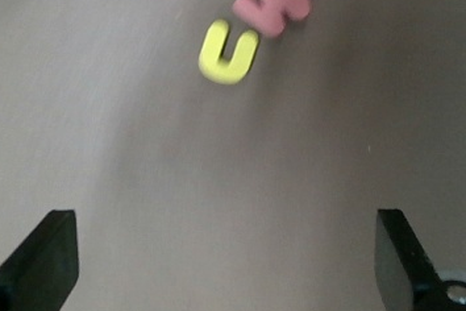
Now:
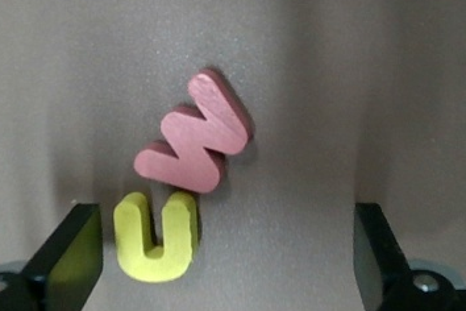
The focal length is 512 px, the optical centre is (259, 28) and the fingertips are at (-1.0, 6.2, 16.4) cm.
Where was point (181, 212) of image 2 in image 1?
[250, 43]
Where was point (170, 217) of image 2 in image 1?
[242, 43]
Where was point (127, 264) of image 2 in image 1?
[202, 63]
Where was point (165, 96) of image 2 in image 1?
out of view
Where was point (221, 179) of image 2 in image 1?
[278, 34]
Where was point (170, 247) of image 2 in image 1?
[234, 63]
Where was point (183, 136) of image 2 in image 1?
out of view
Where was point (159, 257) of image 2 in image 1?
[225, 67]
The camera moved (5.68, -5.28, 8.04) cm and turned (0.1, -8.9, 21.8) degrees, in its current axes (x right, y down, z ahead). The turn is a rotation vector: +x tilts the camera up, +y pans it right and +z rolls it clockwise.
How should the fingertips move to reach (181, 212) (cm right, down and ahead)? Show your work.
In image 1: (250, 43)
Lens distortion: small
Without the rotation = (250, 43) rotated by (-0.1, 8.9, -21.8) degrees = (335, 31)
Shift in y = 31 − 212 = -181 px
Pixels from centre = 31 − 28 = 3 px
Depth = (focal length × move down − pixels from centre × move ahead) ÷ shift = (512 × (-5.28) − 3 × 8.04) ÷ (-181) = (-2703.36 − 24.12) ÷ (-181) = -2727.48 ÷ (-181) = 15.1 cm
Right of the camera = (x − centre x) × depth ÷ focal length = (181 − 259) × 15.1 ÷ 512 = -2.3 cm
Down from the camera = (y − centre y) × depth ÷ focal length = (212 − 28) × 15.1 ÷ 512 = 5.4 cm
Offset = (right, down, depth) − fingertips = (-2.3, 5.4, 15.1) − (-1.0, 6.2, 16.4) = (-1.3, -0.8, -1.3) cm
Between the fingers? yes
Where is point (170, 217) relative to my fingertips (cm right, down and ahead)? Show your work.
In image 1: (242, 43)
Lens distortion: small
Without the rotation = (242, 43) rotated by (-0.1, 8.9, -21.8) degrees = (327, 34)
Shift in y = 34 − 217 = -183 px
Pixels from centre = 34 − 28 = 6 px
Depth = (focal length × move down − pixels from centre × move ahead) ÷ shift = (512 × (-5.28) − 6 × 8.04) ÷ (-183) = (-2703.36 − 48.24) ÷ (-183) = -2751.6 ÷ (-183) = 15.0 cm
Right of the camera = (x − centre x) × depth ÷ focal length = (170 − 259) × 15.0 ÷ 512 = -2.6 cm
Down from the camera = (y − centre y) × depth ÷ focal length = (217 − 28) × 15.0 ÷ 512 = 5.5 cm
Offset = (right, down, depth) − fingertips = (-2.6, 5.5, 15.0) − (-1.0, 6.2, 16.4) = (-1.6, -0.7, -1.4) cm
Between the fingers? yes
